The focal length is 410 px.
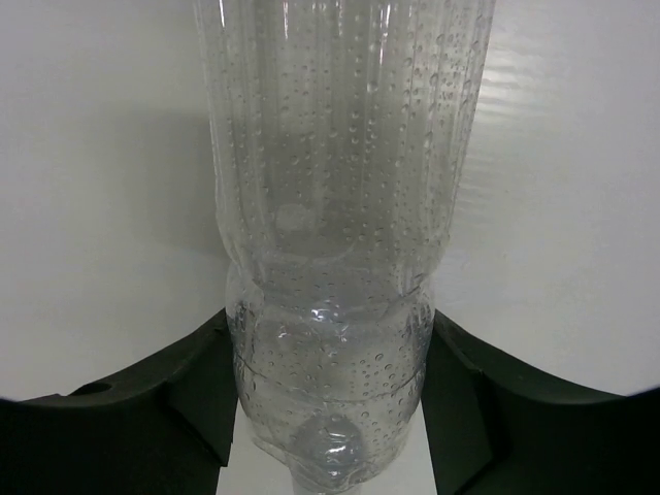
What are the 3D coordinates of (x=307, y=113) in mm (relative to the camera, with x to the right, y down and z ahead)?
(-7, -34, 100)

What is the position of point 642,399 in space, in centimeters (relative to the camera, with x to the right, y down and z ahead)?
(2.5, 1.2, 3.3)

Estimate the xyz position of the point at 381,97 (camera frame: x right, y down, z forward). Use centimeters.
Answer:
(1.1, -3.8, 9.9)

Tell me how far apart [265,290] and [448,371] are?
5.2 centimetres

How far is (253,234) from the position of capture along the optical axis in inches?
4.36

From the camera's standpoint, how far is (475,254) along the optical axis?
161 mm

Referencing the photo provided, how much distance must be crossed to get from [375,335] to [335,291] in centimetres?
1.6

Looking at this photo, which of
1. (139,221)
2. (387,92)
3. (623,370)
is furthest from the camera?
(623,370)

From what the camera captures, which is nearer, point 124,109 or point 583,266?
point 124,109

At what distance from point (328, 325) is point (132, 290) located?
0.110 metres

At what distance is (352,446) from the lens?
0.112 meters

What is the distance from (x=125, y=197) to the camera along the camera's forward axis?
0.505ft

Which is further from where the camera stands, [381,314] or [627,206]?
[627,206]

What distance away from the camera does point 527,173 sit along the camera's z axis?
14.6cm

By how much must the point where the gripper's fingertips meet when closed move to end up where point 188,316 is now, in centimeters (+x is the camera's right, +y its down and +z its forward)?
(-6.3, 0.7, 3.0)

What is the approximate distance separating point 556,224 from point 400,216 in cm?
7.9

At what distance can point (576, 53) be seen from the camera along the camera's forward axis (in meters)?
0.128

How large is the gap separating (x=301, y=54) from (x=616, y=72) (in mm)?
106

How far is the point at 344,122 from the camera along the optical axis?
0.329 ft

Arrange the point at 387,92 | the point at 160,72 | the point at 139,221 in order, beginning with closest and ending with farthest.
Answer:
the point at 387,92 < the point at 160,72 < the point at 139,221

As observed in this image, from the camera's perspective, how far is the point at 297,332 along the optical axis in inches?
4.14

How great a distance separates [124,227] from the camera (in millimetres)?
160

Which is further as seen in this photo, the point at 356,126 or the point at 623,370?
the point at 623,370

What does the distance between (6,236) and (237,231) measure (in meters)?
0.118

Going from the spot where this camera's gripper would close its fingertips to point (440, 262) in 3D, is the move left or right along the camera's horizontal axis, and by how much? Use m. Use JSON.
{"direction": "right", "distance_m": 0.044}

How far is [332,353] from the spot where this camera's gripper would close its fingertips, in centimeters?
4.5

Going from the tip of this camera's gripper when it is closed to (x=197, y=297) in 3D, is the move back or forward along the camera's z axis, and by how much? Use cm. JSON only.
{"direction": "forward", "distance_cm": 2.5}
